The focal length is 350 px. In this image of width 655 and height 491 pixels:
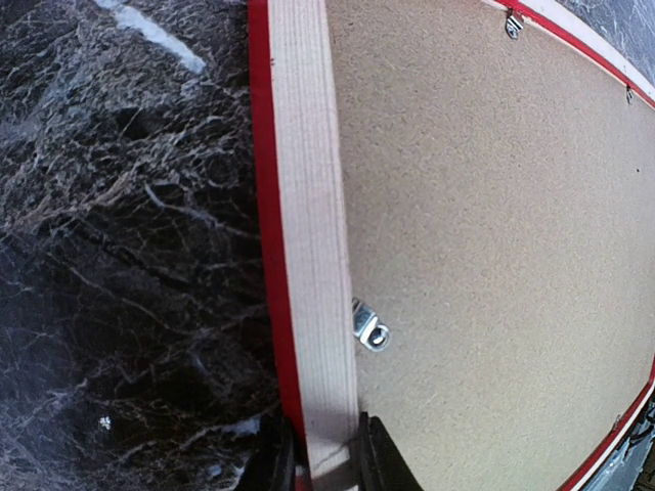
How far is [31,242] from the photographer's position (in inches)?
2.64

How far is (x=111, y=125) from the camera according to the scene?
0.07 m

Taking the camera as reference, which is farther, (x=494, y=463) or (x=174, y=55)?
(x=494, y=463)

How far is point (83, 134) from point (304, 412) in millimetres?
88

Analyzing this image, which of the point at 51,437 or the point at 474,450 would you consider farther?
the point at 474,450

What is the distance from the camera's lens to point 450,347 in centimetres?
11.0

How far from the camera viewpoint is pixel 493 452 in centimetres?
13.1

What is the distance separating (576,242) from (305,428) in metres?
0.15

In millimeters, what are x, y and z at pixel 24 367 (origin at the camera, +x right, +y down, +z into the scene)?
(-79, 32, 67)

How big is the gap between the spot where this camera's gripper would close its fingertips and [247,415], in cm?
2.4

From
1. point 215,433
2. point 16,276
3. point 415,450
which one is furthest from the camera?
point 415,450

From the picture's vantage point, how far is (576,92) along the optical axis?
13.5 cm

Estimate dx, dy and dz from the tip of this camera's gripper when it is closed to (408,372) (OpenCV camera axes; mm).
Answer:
(26, -14, 12)

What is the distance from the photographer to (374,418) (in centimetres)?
8.6

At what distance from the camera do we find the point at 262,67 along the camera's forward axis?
77mm

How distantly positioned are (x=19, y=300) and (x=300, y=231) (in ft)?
0.25

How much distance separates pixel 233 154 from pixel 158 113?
23 mm

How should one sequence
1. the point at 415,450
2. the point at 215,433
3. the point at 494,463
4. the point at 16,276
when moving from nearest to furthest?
the point at 16,276 → the point at 215,433 → the point at 415,450 → the point at 494,463

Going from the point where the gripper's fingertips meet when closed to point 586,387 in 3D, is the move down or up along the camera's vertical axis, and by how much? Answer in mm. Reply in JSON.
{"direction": "down", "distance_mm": 36}

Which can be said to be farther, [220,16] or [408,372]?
[408,372]

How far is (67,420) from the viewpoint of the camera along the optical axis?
72 millimetres

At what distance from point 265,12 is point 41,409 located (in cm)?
12.2

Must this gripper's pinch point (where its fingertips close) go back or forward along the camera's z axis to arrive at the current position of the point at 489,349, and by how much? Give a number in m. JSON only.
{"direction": "forward", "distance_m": 0.026}

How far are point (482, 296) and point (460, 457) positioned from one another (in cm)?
7.2

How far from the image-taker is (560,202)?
13.0 centimetres

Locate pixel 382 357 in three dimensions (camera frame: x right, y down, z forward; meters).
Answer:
(0.019, 0.033, 0.100)

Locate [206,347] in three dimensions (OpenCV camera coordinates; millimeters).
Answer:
(-30, 27, 88)
